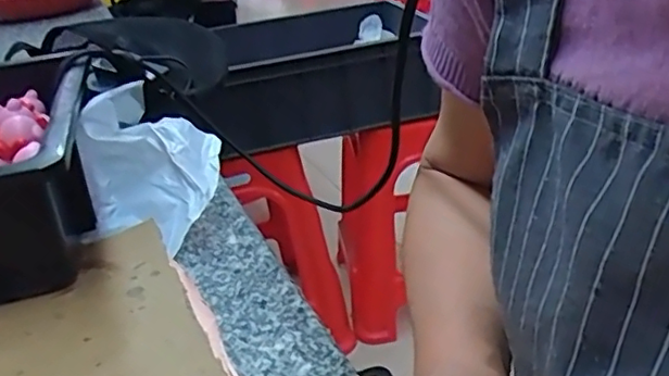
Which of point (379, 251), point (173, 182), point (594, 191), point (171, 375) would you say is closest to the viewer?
point (594, 191)

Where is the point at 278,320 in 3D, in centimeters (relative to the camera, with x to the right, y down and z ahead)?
(-3.3, 7.7, 38.3)

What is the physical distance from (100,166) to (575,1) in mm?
405

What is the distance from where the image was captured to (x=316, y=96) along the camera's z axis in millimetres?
1327

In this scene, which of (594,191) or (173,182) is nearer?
(594,191)

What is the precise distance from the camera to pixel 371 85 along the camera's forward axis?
4.615ft

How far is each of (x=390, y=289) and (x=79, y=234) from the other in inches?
42.34

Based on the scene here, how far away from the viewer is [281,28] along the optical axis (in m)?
1.343

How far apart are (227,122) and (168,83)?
1.292 feet

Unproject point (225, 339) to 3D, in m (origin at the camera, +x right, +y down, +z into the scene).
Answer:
(-0.061, 0.085, 0.370)

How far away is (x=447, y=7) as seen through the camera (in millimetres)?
323

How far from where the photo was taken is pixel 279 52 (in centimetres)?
133.2

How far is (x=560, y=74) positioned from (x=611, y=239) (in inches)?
2.55

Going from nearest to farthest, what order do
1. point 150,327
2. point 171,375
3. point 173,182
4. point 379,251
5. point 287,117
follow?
point 171,375 → point 150,327 → point 173,182 → point 287,117 → point 379,251

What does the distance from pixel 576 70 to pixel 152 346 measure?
0.881 feet

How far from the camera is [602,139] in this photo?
20.0cm

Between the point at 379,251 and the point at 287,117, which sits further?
the point at 379,251

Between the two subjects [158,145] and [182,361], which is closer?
[182,361]

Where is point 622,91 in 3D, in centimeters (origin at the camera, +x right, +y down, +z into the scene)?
(8.7, -2.9, 19.8)

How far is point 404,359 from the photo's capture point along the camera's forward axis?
4.827ft

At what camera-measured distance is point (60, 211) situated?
0.424 metres

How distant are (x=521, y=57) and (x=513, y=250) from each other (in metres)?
0.071

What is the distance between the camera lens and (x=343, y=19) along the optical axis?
1.530 metres
